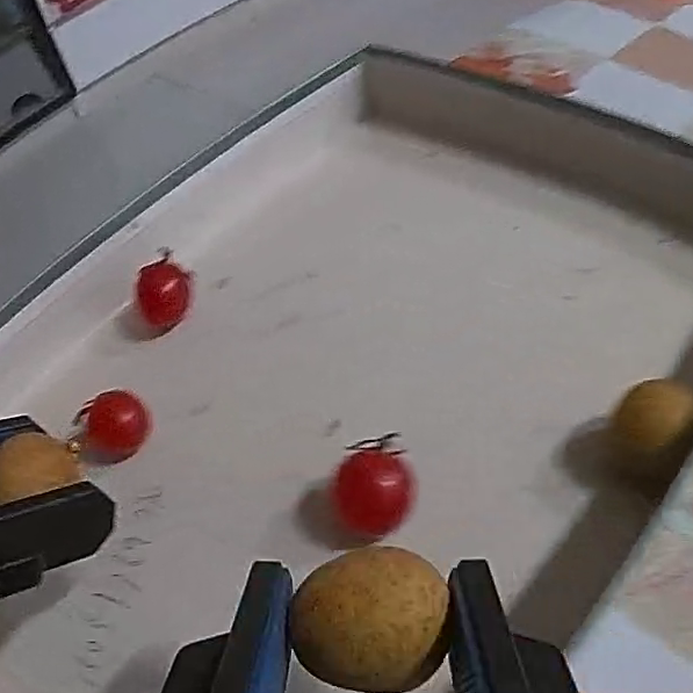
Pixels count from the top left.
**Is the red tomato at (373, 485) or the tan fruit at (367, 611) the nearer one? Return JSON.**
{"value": "tan fruit"}

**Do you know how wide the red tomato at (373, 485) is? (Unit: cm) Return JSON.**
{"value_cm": 2.2}

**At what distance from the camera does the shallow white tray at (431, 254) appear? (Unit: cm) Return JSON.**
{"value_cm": 25.5}

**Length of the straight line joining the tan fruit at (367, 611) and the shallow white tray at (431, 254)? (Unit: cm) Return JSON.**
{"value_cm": 17.4}

